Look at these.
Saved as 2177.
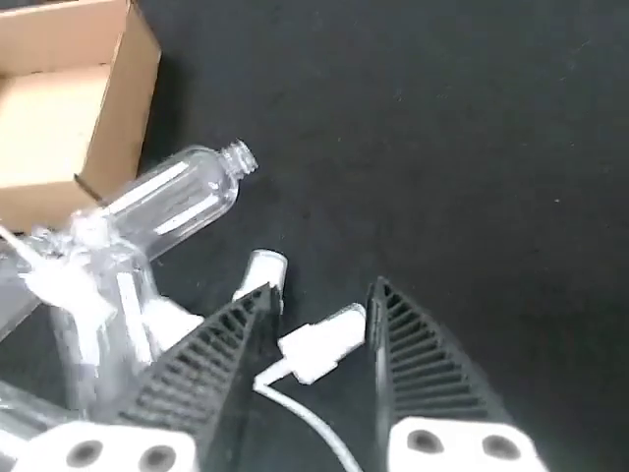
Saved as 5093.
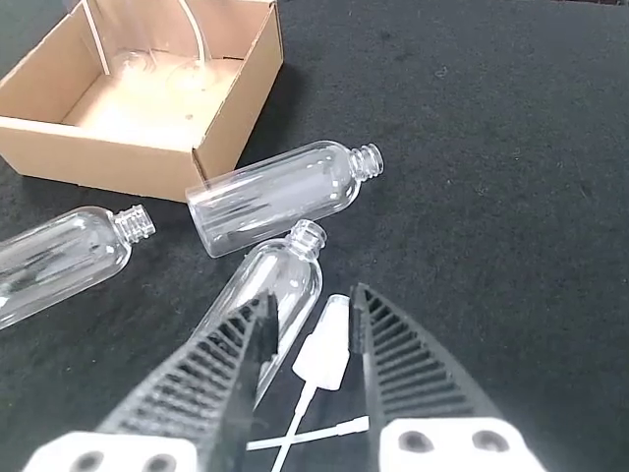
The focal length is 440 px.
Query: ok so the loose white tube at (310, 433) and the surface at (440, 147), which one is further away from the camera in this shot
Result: surface at (440, 147)
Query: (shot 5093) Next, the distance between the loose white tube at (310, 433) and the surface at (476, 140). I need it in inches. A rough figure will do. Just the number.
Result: 8
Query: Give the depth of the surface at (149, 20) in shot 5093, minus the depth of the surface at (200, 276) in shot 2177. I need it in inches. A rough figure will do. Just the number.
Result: 3
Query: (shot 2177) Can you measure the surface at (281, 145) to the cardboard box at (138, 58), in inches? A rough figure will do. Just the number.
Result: 5
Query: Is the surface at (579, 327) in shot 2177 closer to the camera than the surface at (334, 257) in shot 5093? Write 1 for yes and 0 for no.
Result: 1
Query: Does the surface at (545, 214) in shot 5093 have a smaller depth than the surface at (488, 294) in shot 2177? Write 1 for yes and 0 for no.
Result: 0
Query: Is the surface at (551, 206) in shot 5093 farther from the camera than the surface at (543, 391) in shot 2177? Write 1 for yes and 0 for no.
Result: 1
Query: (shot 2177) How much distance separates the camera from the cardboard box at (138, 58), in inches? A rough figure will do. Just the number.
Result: 12
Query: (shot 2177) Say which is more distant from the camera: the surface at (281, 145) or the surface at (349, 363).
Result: surface at (281, 145)
